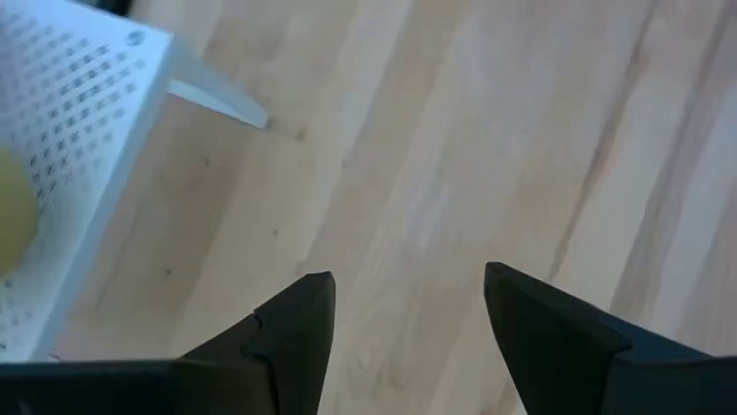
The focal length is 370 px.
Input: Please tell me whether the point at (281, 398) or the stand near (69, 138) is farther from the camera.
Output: The stand near (69, 138)
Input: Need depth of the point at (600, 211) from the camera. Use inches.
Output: About 11.3 in
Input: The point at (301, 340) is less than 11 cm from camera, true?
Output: Yes
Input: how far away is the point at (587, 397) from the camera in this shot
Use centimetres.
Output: About 6.3 cm
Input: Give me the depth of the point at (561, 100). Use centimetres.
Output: About 30.2 cm
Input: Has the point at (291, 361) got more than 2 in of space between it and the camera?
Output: Yes
